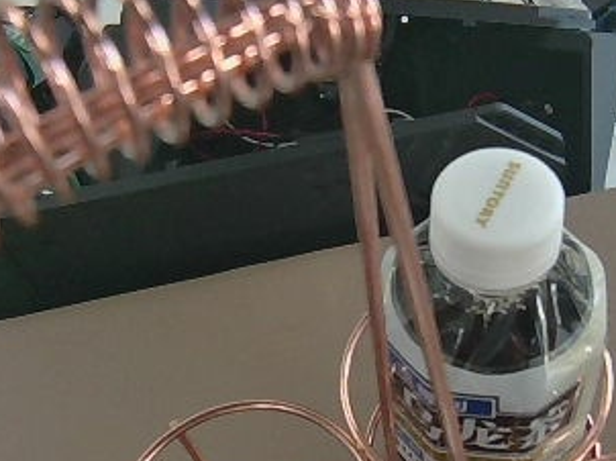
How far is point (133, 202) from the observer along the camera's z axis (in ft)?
1.568

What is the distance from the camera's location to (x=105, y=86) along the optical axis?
103 millimetres

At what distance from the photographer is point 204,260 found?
0.510 meters

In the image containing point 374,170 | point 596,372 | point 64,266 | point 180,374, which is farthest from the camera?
point 64,266

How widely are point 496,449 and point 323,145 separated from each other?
0.236 meters

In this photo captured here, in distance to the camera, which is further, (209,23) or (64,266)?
(64,266)

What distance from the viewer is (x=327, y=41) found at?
0.114m

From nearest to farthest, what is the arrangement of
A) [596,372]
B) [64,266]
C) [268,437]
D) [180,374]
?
[596,372], [268,437], [180,374], [64,266]

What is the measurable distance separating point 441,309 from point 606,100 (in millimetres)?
322

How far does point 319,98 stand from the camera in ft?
1.849

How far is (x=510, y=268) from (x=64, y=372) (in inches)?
12.10

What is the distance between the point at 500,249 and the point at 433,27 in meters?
0.324

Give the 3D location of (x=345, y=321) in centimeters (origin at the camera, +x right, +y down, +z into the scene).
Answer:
(1.8, 4.4, 45.9)

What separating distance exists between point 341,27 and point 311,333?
35.1cm

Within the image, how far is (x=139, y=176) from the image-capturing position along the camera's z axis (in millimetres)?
515

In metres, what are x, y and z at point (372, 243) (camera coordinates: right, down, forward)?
(0.012, 0.002, 0.172)

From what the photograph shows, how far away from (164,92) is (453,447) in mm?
130

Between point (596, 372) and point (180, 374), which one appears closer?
point (596, 372)

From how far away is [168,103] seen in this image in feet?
0.347

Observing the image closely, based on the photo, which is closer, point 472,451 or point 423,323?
point 423,323

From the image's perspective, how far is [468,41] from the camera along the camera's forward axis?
0.526 meters

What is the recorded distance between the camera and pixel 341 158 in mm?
471

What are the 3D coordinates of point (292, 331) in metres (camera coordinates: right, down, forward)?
(-0.007, 0.049, 0.461)
